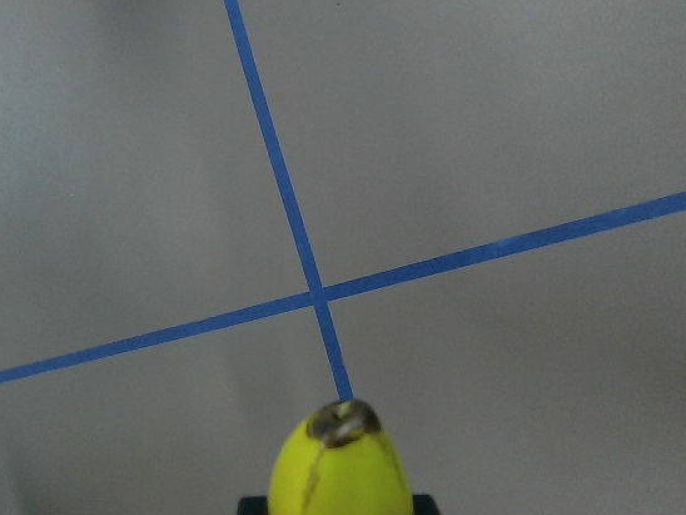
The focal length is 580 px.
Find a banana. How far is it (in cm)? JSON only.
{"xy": [337, 465], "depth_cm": 12.5}
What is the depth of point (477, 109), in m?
0.360
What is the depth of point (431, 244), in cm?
37.1
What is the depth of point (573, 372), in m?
0.341
